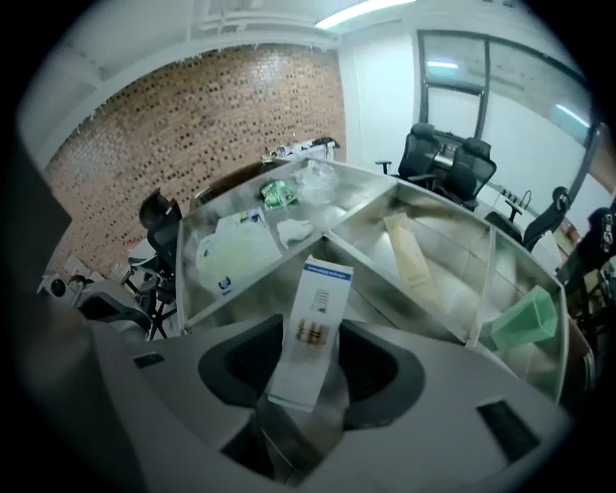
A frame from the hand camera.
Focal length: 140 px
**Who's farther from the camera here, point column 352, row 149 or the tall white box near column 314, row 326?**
Point column 352, row 149.

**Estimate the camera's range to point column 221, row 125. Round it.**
~1.37 metres.

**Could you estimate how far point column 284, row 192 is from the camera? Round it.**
~0.41 metres.

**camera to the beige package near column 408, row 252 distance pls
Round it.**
~0.22 metres.

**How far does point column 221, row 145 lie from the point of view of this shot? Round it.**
~1.52 metres.

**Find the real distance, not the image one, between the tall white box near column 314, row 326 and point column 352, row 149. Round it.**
~3.19 metres.

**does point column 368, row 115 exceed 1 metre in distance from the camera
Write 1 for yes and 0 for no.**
1

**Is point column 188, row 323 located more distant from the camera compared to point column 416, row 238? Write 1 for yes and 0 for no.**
0

